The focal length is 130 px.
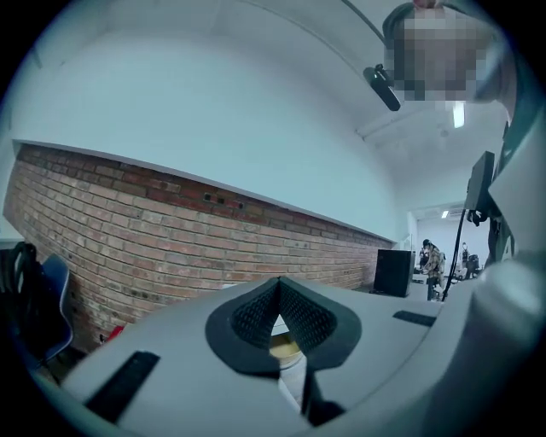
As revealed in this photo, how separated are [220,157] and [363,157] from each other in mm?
1733

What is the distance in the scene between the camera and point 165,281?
1.666ft

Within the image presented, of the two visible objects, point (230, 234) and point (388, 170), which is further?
point (388, 170)

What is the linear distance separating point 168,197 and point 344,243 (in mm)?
1482

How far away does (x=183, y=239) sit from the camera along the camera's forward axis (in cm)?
58.4

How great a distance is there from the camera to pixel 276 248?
837 mm

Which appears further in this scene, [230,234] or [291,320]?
[230,234]

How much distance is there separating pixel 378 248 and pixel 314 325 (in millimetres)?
2362

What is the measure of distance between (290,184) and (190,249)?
678 mm

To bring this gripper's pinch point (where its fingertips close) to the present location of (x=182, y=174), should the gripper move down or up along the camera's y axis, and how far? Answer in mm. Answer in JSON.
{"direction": "up", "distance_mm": 254}

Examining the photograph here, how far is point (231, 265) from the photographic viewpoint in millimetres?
686

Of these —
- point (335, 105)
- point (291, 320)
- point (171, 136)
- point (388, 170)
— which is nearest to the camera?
point (291, 320)

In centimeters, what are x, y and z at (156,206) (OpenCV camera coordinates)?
(-61.1, -4.6, 53.1)

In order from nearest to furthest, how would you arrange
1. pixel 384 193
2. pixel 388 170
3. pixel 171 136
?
1. pixel 171 136
2. pixel 384 193
3. pixel 388 170

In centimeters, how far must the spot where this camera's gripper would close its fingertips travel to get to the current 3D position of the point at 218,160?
64.4

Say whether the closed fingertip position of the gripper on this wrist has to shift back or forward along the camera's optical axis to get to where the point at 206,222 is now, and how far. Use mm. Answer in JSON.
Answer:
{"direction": "forward", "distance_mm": 542}

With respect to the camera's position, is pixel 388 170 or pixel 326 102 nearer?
pixel 326 102

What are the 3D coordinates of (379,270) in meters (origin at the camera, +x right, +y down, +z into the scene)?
(1.222, 0.645, 1.194)

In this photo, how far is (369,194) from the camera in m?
1.38

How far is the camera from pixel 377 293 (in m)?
1.07

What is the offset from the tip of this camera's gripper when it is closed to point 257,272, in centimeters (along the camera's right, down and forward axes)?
(-11.4, 29.7, 64.2)

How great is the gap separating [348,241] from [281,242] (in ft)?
2.82

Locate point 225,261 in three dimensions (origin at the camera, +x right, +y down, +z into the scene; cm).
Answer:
(-27.3, 25.6, 67.3)

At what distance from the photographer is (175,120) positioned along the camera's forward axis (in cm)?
47.5

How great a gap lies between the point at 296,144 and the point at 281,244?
28.00 inches

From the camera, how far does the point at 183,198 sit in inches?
23.79

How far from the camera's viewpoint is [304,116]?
0.94m
